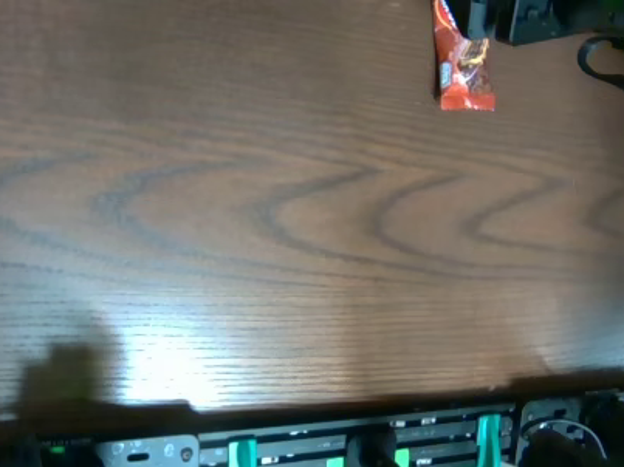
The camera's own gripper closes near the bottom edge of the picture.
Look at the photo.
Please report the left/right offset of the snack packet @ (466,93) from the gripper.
It's 15.5 centimetres right.
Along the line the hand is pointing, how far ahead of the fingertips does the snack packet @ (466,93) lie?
Looks like 37.1 centimetres.
